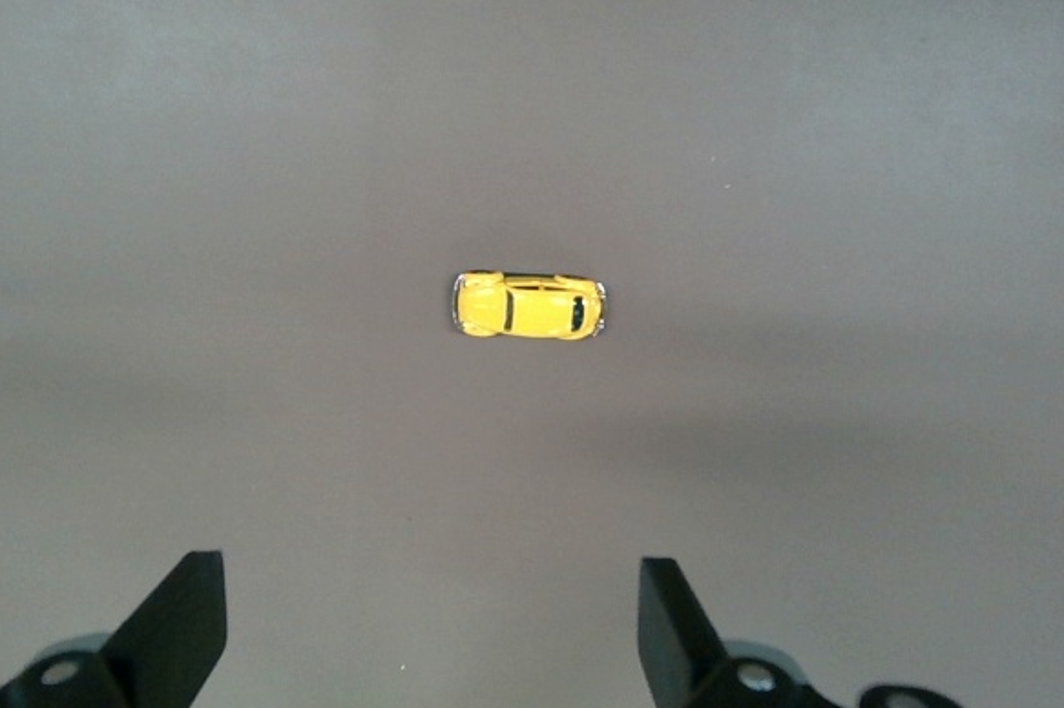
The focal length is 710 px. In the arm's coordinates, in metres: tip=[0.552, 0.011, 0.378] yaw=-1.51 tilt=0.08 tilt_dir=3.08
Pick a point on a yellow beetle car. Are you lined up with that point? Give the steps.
Yellow beetle car: at (493, 303)
Where the gripper would land: (469, 300)
Offset right in the picture ≈ 0.017 m
Offset up in the picture ≈ -0.001 m
Picture right, in the arm's axes = (cos(yaw), sin(yaw)) = (cos(-1.51), sin(-1.51)) = (0.061, -0.998)
Picture up, in the arm's axes = (-sin(yaw), cos(yaw)) = (0.998, 0.061)
Move = offset right × picture right + offset up × picture up = 0.017 × (0.061, -0.998) + (-0.001) × (0.998, 0.061) = (0.000, -0.017) m
Target = tip + move = (0.552, 0.011) + (0.000, -0.017) = (0.552, -0.006) m
Distance to move = √(0.000² + (-0.017)²) = 0.017 m
Lined up (within 0.02 m)? 0.017 < 0.02, so yes
